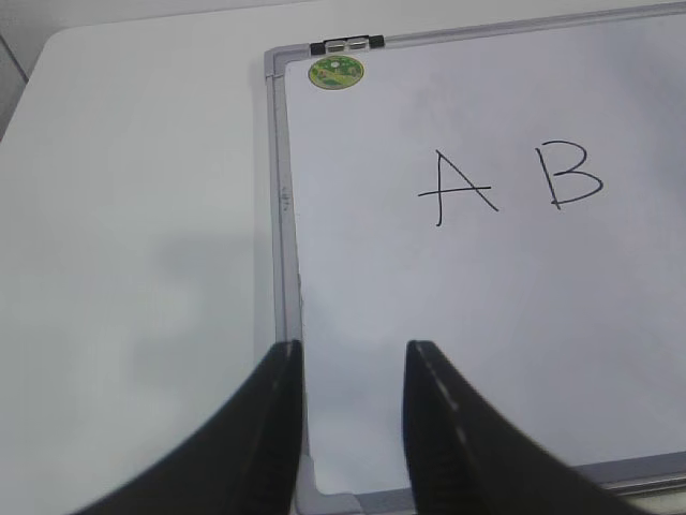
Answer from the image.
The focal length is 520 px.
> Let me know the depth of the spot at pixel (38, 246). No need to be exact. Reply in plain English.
The camera is 0.41 meters from the spot at pixel (38, 246).
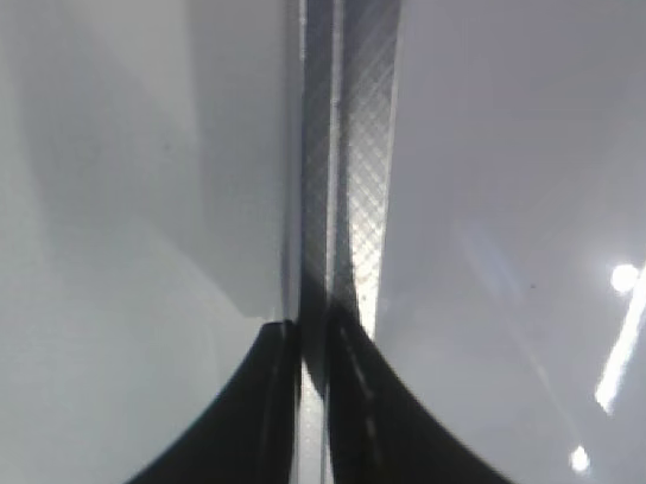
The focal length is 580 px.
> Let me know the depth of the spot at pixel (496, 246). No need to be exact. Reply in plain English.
The camera is 0.12 meters from the spot at pixel (496, 246).
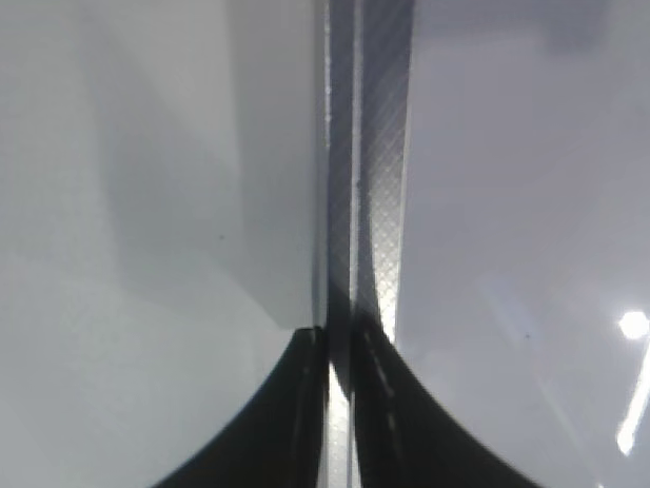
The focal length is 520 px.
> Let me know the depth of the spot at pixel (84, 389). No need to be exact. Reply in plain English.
The camera is 0.14 meters from the spot at pixel (84, 389).
